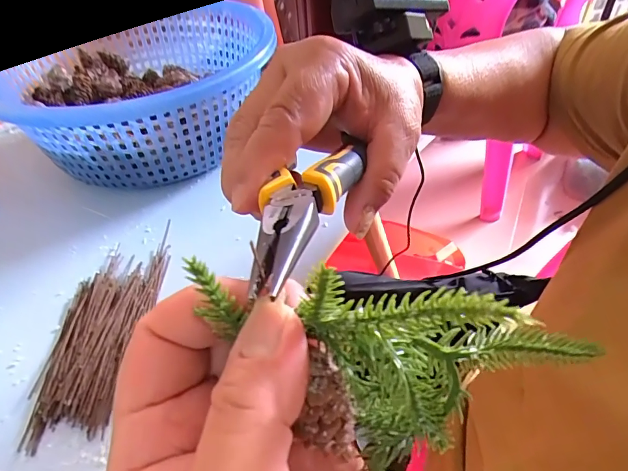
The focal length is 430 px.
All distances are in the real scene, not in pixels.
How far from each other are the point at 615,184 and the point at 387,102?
168 mm

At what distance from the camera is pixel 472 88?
0.927 feet

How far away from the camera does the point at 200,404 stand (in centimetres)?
12.2

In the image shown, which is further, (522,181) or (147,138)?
(522,181)

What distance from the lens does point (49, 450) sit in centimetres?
24.5

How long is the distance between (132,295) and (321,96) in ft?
0.733

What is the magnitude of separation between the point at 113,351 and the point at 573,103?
14.18 inches

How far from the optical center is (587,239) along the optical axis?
0.928 feet

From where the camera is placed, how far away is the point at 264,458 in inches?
3.66

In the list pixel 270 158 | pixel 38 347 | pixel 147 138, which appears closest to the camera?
pixel 270 158

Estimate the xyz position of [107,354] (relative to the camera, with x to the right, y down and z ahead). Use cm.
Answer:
(-13.5, 7.8, 28.5)

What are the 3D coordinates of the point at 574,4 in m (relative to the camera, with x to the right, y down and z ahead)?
(0.656, -0.581, 1.058)

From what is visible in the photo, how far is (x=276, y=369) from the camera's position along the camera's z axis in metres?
0.103

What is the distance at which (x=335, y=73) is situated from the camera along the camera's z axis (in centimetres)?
18.7

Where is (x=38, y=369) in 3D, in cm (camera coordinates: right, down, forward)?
(-17.9, 8.7, 28.5)

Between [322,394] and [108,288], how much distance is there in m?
0.265

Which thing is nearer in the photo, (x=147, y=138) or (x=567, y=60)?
(x=567, y=60)

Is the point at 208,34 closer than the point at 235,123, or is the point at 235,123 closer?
the point at 235,123

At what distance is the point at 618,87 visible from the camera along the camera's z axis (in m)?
0.259

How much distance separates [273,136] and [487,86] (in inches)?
7.47

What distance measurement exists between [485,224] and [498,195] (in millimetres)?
100

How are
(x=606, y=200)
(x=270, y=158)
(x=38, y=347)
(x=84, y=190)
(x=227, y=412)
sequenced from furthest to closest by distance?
(x=84, y=190)
(x=38, y=347)
(x=606, y=200)
(x=270, y=158)
(x=227, y=412)

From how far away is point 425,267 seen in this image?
96.1 centimetres
